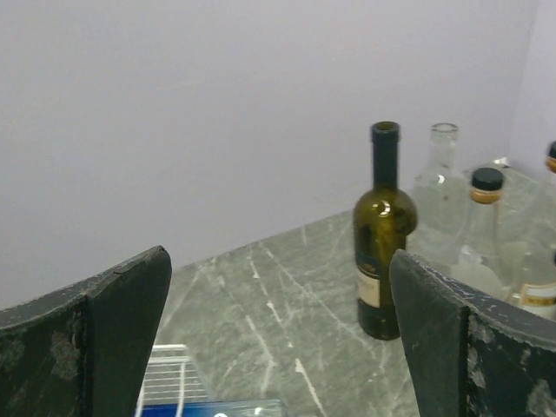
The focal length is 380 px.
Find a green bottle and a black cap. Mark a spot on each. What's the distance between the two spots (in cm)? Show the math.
Green bottle: at (386, 217), depth ≈ 40.7 cm
Black cap: at (488, 177), depth ≈ 34.4 cm
Offset in the image plane ≈ 8.8 cm
Depth offset = 40.7 - 34.4 = 6.3 cm
Straight-line distance = √(offset in the image plane² + depth offset²) = √(8.8² + 6.3²) = 10.8 cm
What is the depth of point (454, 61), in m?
0.70
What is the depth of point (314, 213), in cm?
75.0
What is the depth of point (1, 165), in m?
0.52
